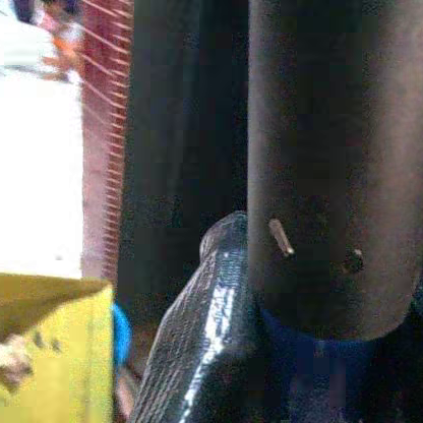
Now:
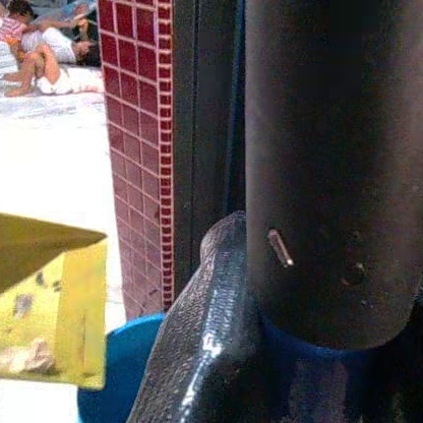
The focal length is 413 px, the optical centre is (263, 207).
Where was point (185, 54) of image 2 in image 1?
[139, 52]
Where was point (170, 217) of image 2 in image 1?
[120, 190]
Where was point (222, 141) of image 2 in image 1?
[173, 132]
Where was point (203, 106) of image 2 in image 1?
[156, 98]
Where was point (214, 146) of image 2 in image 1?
[165, 135]
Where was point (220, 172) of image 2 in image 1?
[171, 158]
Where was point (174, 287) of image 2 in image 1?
[121, 254]
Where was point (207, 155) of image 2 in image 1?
[159, 141]
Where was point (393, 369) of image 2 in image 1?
on the gripper
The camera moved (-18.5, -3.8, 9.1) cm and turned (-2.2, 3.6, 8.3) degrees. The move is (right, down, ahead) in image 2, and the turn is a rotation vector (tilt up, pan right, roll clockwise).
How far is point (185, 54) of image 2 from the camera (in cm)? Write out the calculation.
Same point in image 1: (139, 52)
Lens distortion: small
Corrected for the turn = (139, 52) rotated by (2.2, -3.6, -8.3) degrees = (85, 52)
Shift in x = 85 − 185 = -100 px
Pixels from centre = 85 − 263 = -178 px
Depth = (focal length × move right − pixels from centre × move ahead) ÷ shift = (413 × (-18.5) − (-178) × 9.1) ÷ (-100) = (-7640.5 − (-1619.8)) ÷ (-100) = -6020.7 ÷ (-100) = 60.2 cm
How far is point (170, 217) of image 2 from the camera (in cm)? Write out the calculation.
Same point in image 1: (120, 190)
Lens distortion: small
Corrected for the turn = (120, 190) rotated by (2.2, -3.6, -8.3) degrees = (88, 197)
Shift in x = 88 − 170 = -82 px
Pixels from centre = 88 − 263 = -175 px
Depth = (focal length × move right − pixels from centre × move ahead) ÷ shift = (413 × (-18.5) − (-175) × 9.1) ÷ (-82) = (-7640.5 − (-1592.5)) ÷ (-82) = -6048 ÷ (-82) = 73.8 cm
